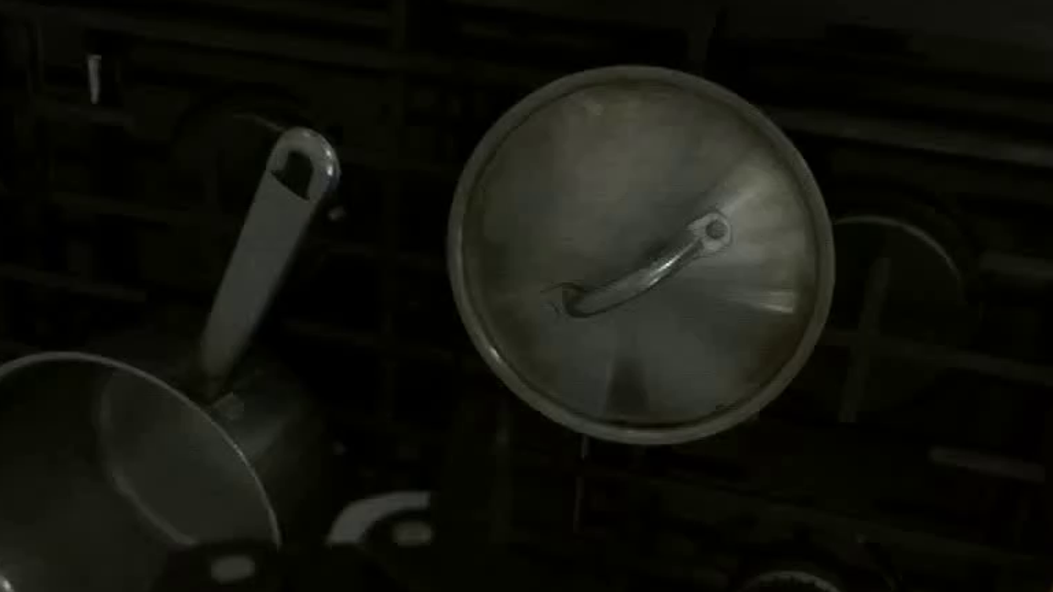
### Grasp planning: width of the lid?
approx. 19.2 cm

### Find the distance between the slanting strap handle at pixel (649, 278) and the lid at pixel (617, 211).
approx. 4.7 cm

